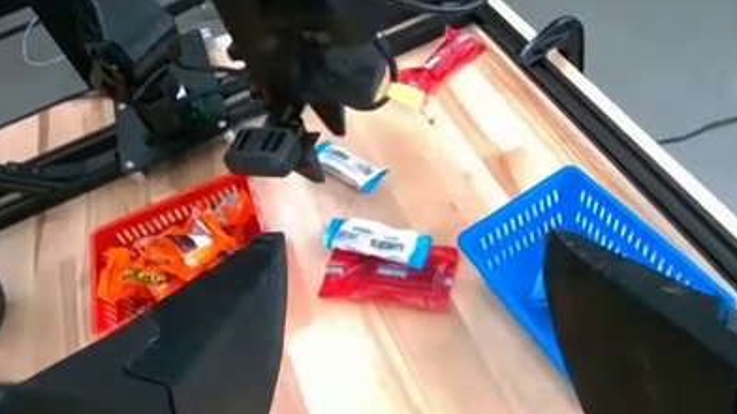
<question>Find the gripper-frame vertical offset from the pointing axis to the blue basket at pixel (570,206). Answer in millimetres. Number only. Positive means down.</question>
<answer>156</answer>
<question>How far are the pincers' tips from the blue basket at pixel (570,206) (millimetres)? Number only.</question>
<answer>410</answer>
